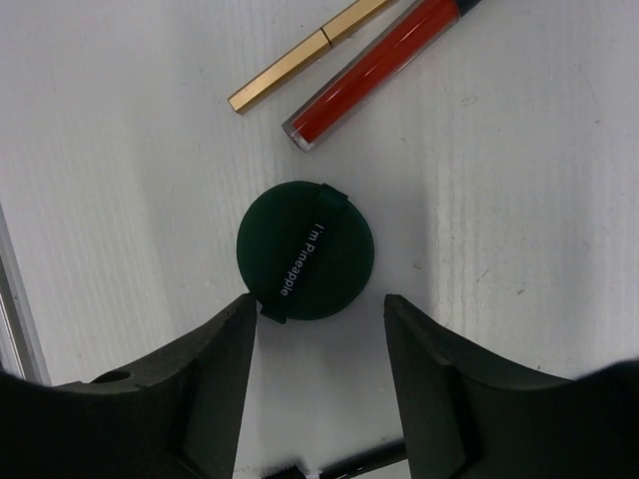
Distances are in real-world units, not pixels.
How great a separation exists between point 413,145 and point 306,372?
0.313 ft

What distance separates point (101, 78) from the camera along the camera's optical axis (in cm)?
13.8

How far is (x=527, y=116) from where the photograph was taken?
0.428 feet

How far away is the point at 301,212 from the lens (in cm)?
13.5

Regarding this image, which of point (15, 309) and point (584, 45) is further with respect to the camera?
point (15, 309)

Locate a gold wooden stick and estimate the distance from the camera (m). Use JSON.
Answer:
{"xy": [306, 55], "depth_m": 0.128}

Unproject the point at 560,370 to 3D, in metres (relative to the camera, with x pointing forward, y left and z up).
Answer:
(0.148, -0.090, -0.049)

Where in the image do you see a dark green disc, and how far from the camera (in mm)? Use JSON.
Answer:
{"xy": [306, 249], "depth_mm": 136}

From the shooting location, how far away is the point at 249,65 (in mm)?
134

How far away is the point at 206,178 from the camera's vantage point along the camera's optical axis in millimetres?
143

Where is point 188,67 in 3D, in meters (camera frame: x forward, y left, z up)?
(0.135, 0.047, 0.061)

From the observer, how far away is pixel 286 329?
0.499ft

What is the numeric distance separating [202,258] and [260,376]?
2.07 inches

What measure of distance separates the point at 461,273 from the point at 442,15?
0.09m

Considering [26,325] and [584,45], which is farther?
[26,325]

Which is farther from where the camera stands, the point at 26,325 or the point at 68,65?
the point at 26,325

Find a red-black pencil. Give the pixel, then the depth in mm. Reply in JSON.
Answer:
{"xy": [384, 65], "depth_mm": 126}

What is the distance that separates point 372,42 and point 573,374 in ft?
0.46

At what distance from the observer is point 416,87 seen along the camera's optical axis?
0.430 feet

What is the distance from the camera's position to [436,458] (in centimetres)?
8.6
